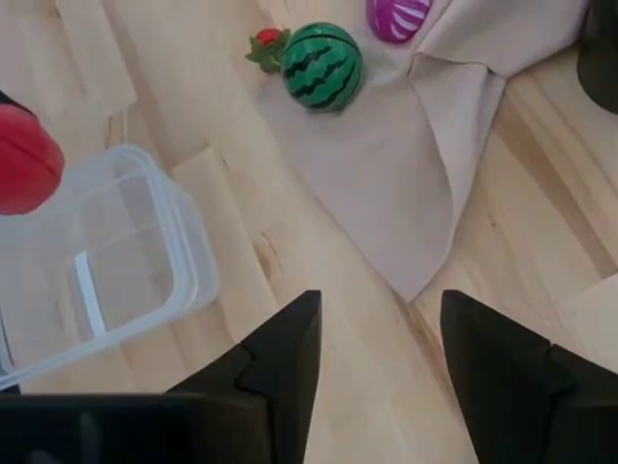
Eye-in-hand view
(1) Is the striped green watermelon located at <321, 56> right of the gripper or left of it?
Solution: Left for the striped green watermelon located at <321, 56>.
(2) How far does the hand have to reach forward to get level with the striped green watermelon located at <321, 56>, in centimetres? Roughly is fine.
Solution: It's 22 cm.
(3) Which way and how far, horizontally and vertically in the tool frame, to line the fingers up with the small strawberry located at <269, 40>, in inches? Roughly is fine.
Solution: Move 3 in to the left and 3 in up.
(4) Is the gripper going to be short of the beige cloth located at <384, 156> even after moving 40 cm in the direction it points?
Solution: no
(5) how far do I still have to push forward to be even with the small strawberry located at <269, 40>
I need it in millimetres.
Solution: I'd say 275 mm.
